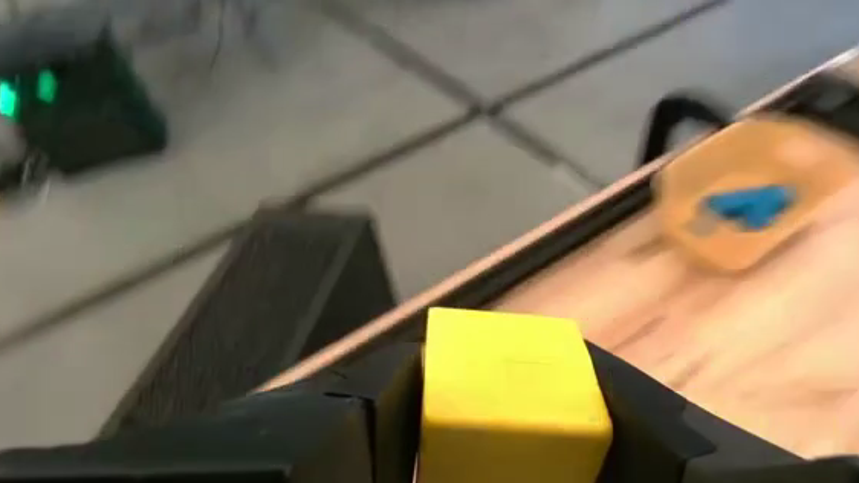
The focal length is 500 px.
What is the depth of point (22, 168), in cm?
215.8
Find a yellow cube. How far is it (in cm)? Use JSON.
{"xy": [514, 413], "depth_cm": 8.2}
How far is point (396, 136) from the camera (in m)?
2.084
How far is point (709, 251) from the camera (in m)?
0.415
